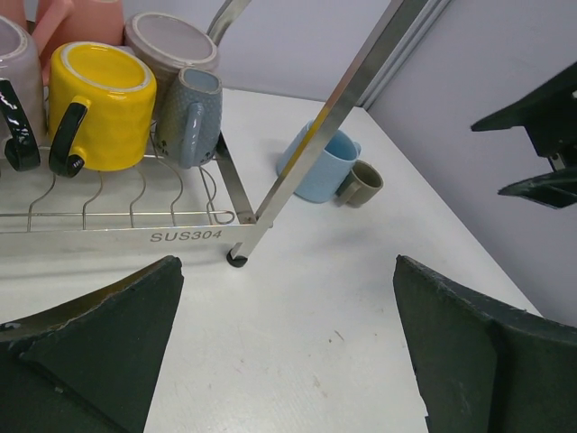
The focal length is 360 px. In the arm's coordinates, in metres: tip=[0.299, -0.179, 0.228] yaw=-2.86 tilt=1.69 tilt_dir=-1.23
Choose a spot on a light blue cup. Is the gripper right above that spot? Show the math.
Light blue cup: at (321, 182)
Where the gripper would land: (165, 413)
Error right in the picture ≈ 0.131 m
Error up in the picture ≈ 0.320 m
Picture right, in the arm's axes = (cos(yaw), sin(yaw)) = (cos(-2.86), sin(-2.86)) = (-0.961, -0.278)
Picture up, in the arm's axes = (-sin(yaw), cos(yaw)) = (0.278, -0.961)
Move = error right · picture right + error up · picture up = 0.131 · (-0.961, -0.278) + 0.320 · (0.278, -0.961) = (-0.037, -0.344) m
Goal = tip + move = (0.299, -0.179) + (-0.037, -0.344) = (0.262, -0.523) m
Distance to move = √((-0.037)² + (-0.344)²) = 0.346 m
Lined up (within 0.02 m)? 0.346 ≥ 0.02, so no
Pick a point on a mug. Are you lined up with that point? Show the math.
Mug: at (189, 124)
Where the gripper would land: (165, 413)
Error right in the picture ≈ -0.064 m, after correcting for the viewing angle (in raw pixels, the point is right of the landing spot)
Error up in the picture ≈ 0.218 m
Picture right, in the arm's axes = (cos(yaw), sin(yaw)) = (cos(-2.86), sin(-2.86)) = (-0.961, -0.278)
Picture up, in the arm's axes = (-sin(yaw), cos(yaw)) = (0.278, -0.961)
Move = error right · picture right + error up · picture up = -0.064 · (-0.961, -0.278) + 0.218 · (0.278, -0.961) = (0.122, -0.192) m
Goal = tip + move = (0.299, -0.179) + (0.122, -0.192) = (0.421, -0.371) m
Distance to move = √(0.122² + (-0.192)²) = 0.227 m
Lined up (within 0.02 m)? 0.227 ≥ 0.02, so no
